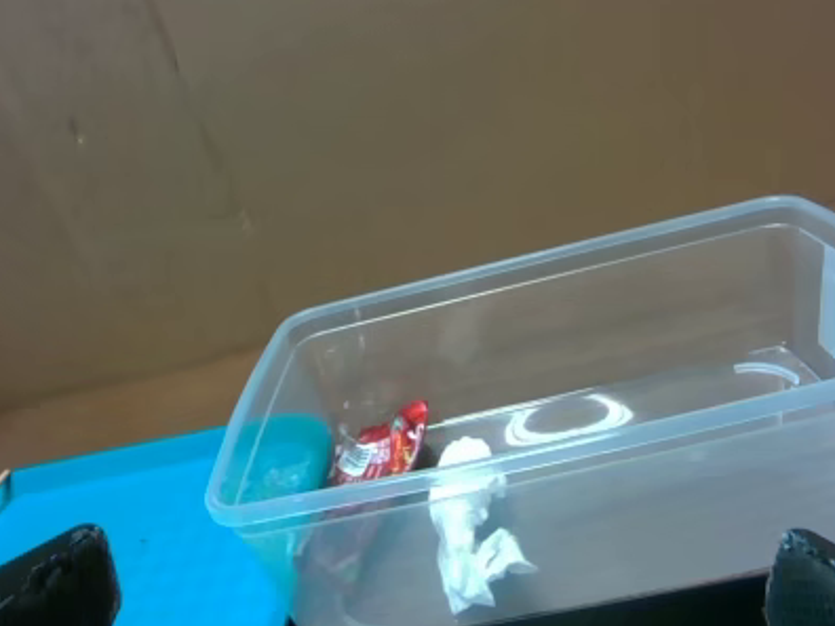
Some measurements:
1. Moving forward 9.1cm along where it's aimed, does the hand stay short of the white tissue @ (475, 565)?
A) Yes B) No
A) Yes
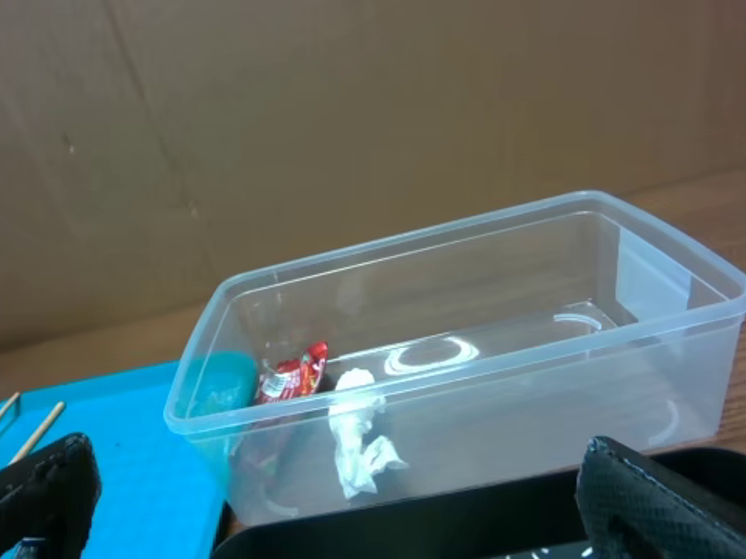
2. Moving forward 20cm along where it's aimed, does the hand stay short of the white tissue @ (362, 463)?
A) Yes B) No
B) No
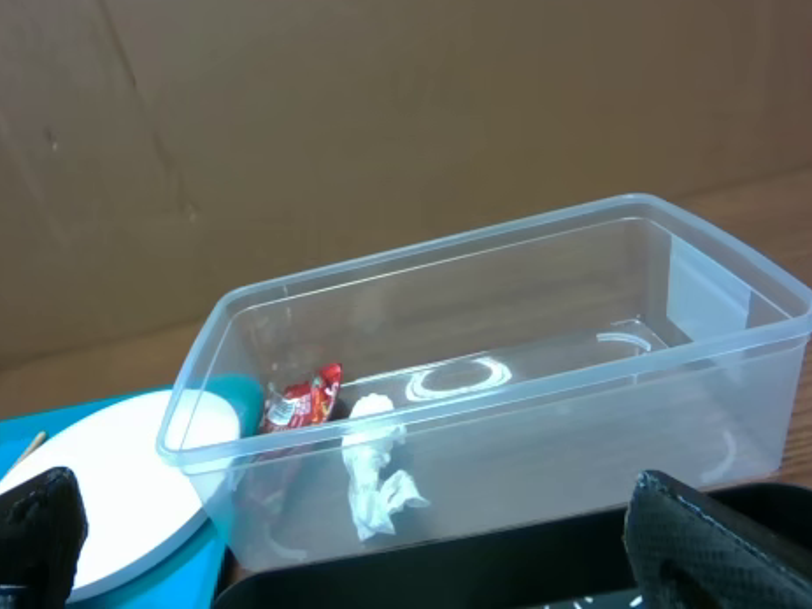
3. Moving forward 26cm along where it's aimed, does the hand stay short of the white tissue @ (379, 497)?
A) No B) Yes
A) No
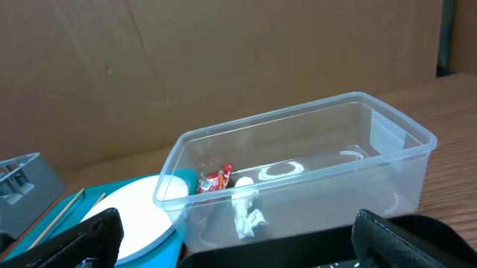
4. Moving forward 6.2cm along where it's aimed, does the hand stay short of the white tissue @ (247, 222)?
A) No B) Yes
B) Yes
